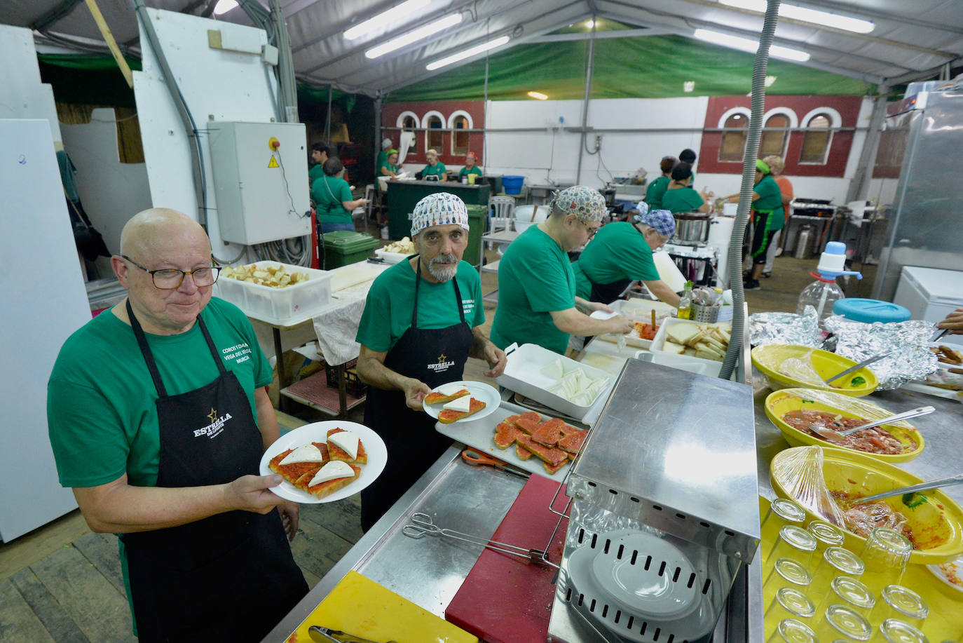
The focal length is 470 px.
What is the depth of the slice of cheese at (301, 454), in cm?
143.3
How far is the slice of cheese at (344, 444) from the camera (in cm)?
153.6
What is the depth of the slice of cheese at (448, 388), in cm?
197.0
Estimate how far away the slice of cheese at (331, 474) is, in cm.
136.4
